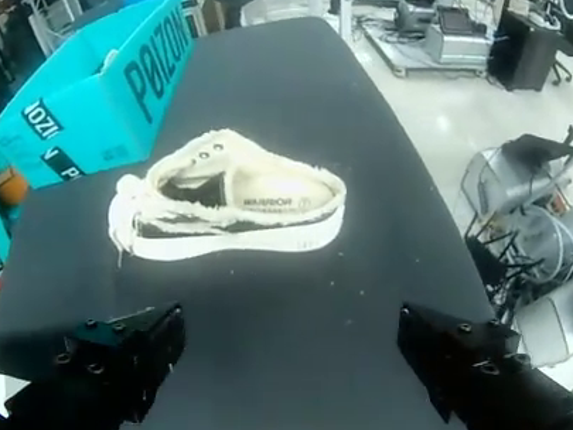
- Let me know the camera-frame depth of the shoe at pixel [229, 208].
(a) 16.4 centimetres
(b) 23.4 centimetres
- (b)
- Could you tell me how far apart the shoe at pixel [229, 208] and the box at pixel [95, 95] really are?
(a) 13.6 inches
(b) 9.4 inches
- (b)
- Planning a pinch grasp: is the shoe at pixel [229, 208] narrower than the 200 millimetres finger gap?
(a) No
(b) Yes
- (b)
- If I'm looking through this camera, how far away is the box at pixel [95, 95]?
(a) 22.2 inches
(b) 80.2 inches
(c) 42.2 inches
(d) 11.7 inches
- (d)
